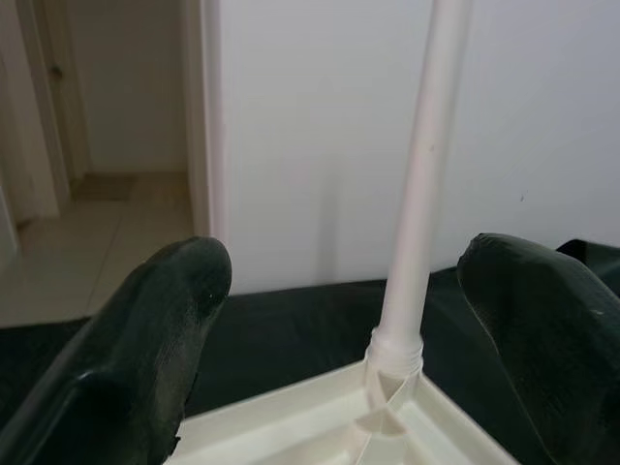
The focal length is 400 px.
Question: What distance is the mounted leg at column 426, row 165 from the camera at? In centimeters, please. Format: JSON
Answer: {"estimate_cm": 28.3}

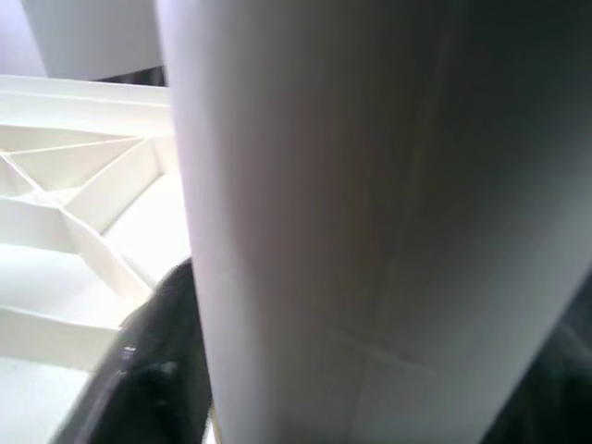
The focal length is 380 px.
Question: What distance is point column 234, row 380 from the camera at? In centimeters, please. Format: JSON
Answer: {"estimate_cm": 6.1}

